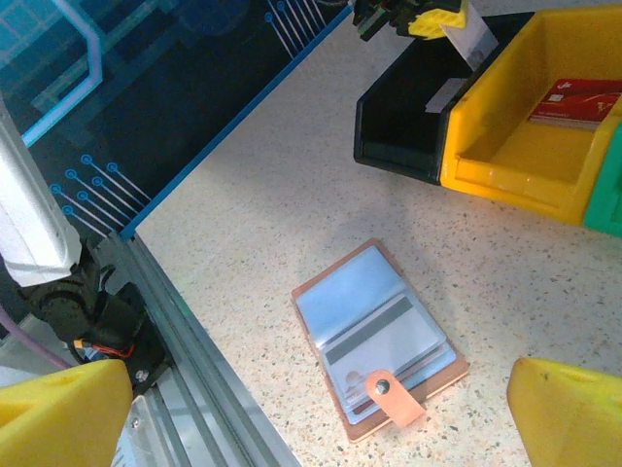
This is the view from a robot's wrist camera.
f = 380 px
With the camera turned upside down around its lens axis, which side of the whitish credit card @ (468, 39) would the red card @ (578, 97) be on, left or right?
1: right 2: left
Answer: 2
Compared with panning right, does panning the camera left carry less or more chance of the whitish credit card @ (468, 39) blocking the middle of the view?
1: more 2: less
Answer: 2
